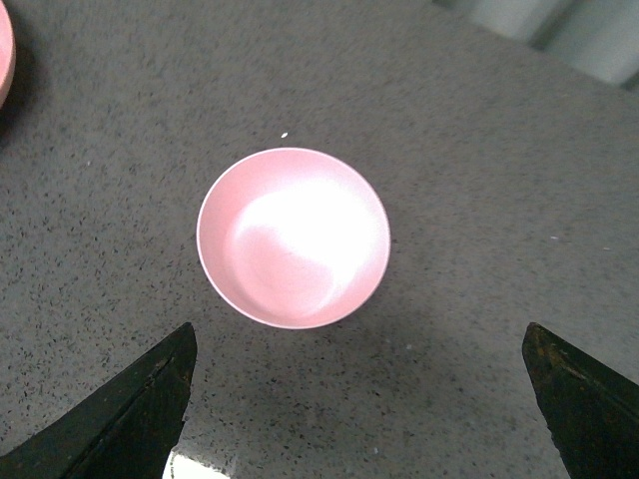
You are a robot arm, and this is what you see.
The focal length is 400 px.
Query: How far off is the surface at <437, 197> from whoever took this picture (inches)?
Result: ~12.8 in
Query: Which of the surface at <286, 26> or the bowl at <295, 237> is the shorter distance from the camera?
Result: The bowl at <295, 237>
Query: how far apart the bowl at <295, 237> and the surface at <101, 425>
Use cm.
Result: ~23.0 cm
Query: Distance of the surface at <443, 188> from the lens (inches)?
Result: ~13.0 in
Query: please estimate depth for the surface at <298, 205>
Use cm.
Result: ~29.6 cm
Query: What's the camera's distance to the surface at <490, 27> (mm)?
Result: ~429 mm
